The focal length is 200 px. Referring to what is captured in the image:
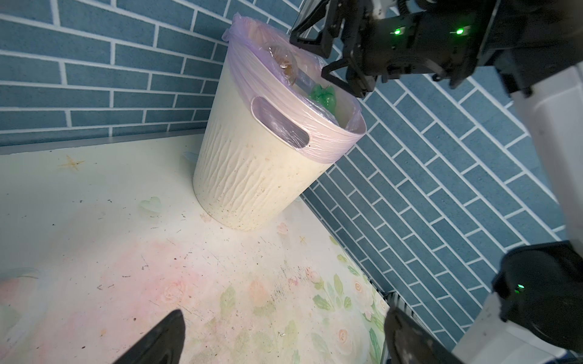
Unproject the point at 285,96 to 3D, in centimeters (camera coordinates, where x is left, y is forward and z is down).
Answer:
(-0.2, 25.2, -11.8)

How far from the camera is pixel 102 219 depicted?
0.334 metres

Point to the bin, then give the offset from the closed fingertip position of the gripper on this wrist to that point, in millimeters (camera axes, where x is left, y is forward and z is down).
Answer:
(252,176), offset (53, 251, -86)

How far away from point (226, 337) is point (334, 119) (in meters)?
0.358

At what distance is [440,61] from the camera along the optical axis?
219 millimetres

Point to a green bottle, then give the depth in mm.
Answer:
(323, 96), 435 mm

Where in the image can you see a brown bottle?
(284, 61)

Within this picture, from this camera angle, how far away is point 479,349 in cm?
26.4

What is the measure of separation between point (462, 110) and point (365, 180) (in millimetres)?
257

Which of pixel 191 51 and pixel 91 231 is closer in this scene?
pixel 91 231

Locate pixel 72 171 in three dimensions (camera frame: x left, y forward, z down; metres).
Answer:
(0.361, 0.348, -0.046)

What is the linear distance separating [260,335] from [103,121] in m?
0.494

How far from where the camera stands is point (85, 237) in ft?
1.015

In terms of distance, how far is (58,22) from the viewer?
0.273 meters

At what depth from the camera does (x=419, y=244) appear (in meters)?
0.581

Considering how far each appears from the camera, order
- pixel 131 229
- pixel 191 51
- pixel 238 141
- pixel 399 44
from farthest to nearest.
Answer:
pixel 191 51 > pixel 131 229 > pixel 238 141 > pixel 399 44

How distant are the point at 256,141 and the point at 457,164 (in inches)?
19.10

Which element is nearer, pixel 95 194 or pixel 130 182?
pixel 95 194

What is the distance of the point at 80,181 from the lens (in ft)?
1.137

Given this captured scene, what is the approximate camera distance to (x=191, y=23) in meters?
0.384
